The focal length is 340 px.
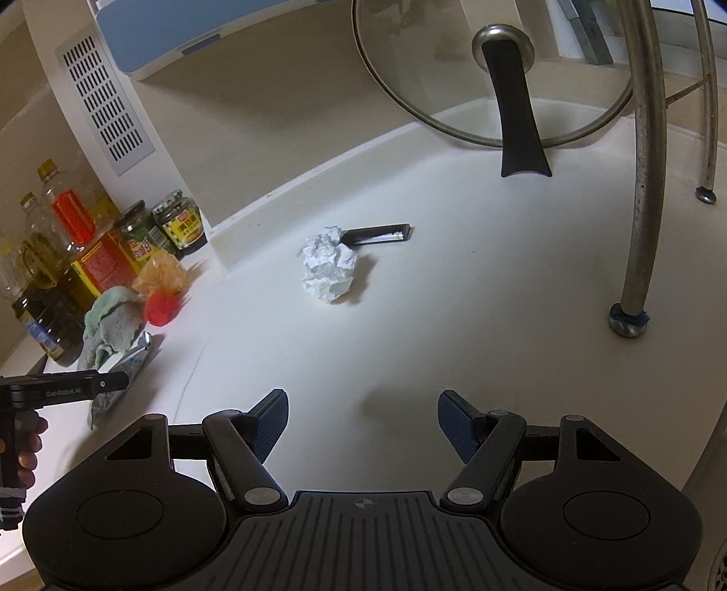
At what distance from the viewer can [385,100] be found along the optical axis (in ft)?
1.350

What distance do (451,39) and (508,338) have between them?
463mm

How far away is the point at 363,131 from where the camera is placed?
1.371 feet

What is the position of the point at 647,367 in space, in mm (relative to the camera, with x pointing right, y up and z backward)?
(165, -39, -148)

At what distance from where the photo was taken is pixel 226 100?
323 millimetres

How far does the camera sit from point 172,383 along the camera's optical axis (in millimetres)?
284

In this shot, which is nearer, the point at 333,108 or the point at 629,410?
the point at 629,410

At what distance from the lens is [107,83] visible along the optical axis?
0.376 meters

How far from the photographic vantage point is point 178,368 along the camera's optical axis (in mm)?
298

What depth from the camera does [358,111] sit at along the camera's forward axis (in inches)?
15.85

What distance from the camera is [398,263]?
299 mm

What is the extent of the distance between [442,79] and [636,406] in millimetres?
481

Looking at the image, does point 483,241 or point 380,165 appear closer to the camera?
point 483,241

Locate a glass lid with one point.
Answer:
[494,72]

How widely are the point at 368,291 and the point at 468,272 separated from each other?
0.082m

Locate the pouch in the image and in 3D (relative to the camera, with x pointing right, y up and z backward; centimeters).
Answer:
(128, 364), at (-25.6, -7.2, -30.9)

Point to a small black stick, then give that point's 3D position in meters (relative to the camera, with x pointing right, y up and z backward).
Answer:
(378, 234), at (0.015, 0.059, -0.333)

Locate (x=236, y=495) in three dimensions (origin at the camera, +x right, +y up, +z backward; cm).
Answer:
(-2.4, -3.8, -5.5)

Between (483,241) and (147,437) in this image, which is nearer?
(147,437)

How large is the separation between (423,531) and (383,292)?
0.236m
